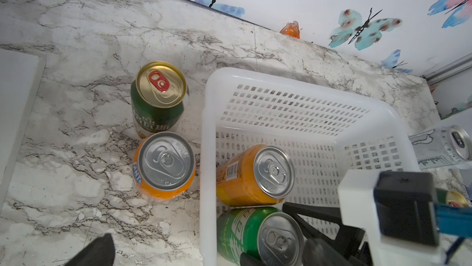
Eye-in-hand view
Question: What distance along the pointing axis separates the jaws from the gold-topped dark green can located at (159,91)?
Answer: 14.9 centimetres

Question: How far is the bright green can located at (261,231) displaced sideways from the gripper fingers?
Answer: Right by 5.1 centimetres

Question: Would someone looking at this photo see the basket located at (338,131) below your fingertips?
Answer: No

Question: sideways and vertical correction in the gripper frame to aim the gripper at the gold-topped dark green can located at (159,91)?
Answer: Left by 5.1 centimetres and up by 2.5 centimetres

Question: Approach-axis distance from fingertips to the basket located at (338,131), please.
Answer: 28.8 centimetres

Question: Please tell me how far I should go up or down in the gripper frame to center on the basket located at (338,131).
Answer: Down by 8.8 centimetres

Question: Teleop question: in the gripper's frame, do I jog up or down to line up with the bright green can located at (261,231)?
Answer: Down

